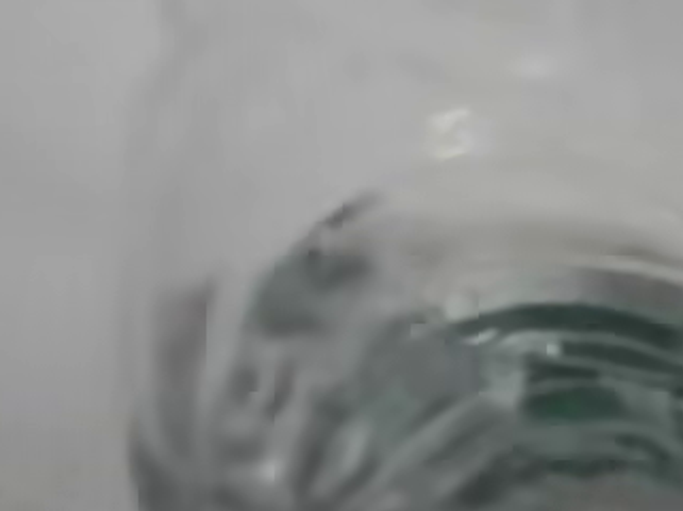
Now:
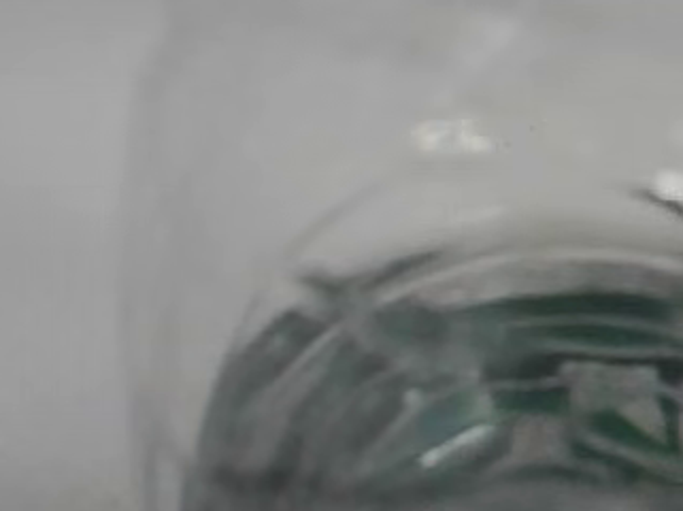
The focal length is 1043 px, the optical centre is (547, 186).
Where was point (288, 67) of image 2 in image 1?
[344, 29]
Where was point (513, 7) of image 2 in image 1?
[570, 14]
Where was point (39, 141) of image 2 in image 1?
[93, 54]
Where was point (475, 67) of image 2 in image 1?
[526, 65]
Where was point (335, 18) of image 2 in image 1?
out of view
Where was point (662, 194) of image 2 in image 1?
out of view
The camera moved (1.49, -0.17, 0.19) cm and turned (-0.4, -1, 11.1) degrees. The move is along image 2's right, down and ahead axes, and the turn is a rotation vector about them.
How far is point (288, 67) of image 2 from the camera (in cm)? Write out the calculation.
Match in image 1: (344, 29)
Lens distortion: small
Corrected for the turn = (344, 29) rotated by (0.4, 1, -11.1) degrees = (336, 62)
Shift in x = 336 - 288 = 48 px
Pixels from centre = 336 - 547 = -211 px
Depth = (focal length × move right - pixels from centre × move ahead) / shift = (1043 × 1.49 - (-211) × 0.19) / 48 = (1554.07 - (-40.09)) / 48 = 1594.16 / 48 = 33.2 cm
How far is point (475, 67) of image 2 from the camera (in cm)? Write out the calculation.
Match in image 1: (526, 65)
Lens distortion: small
Corrected for the turn = (526, 65) rotated by (0.4, 1, -11.1) degrees = (520, 62)
Shift in x = 520 - 475 = 45 px
Pixels from centre = 520 - 547 = -27 px
Depth = (focal length × move right - pixels from centre × move ahead) / shift = (1043 × 1.49 - (-27) × 0.19) / 45 = (1554.07 - (-5.13)) / 45 = 1559.2 / 45 = 34.6 cm
